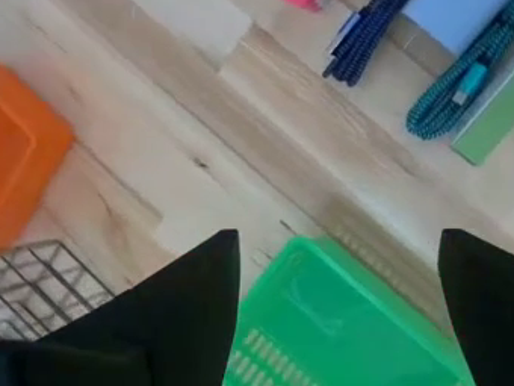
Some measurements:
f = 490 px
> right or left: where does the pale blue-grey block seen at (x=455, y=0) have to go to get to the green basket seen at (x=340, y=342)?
Left.
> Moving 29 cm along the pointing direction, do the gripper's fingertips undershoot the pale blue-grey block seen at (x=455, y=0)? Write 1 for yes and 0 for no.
0
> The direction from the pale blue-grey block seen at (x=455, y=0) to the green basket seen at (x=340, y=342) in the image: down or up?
Down.
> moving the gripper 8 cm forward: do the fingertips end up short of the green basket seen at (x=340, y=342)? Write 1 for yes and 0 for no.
1
